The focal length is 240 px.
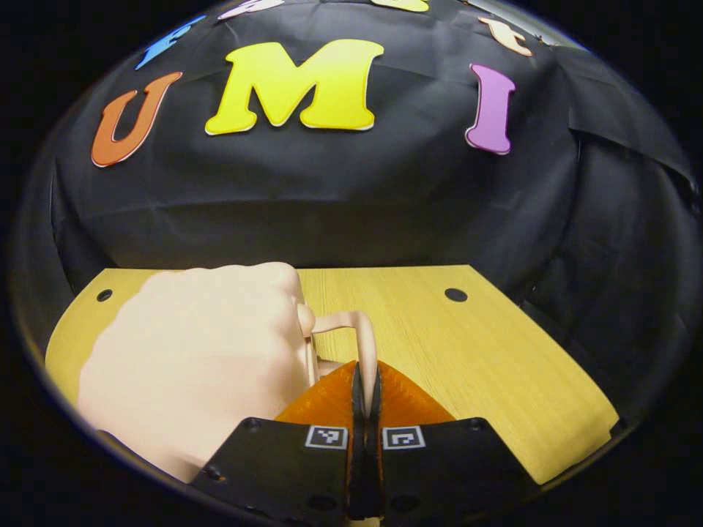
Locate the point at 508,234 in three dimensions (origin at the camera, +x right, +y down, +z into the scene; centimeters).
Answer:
(42.4, -9.2, 52.4)

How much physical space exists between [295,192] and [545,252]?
74.0 centimetres

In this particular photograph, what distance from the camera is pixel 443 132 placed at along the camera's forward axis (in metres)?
0.382

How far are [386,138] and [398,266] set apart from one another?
0.329 m

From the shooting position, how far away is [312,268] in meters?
0.518

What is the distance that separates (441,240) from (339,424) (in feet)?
1.707

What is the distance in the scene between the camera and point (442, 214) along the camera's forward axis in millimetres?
484

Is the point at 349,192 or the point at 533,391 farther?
the point at 349,192

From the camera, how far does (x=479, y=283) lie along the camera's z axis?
1.625ft

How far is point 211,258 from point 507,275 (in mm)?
807

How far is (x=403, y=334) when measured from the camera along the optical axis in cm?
34.4

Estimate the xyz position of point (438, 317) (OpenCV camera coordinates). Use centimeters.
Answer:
(15.3, 10.9, 38.3)

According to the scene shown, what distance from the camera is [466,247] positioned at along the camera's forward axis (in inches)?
21.20

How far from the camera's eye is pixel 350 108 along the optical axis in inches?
13.59

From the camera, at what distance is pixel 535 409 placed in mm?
178

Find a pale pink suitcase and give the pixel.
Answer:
(198, 366)

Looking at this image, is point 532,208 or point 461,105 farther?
point 532,208

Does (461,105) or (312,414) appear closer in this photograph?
(312,414)

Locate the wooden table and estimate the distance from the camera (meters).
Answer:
[491, 352], 0.298 meters
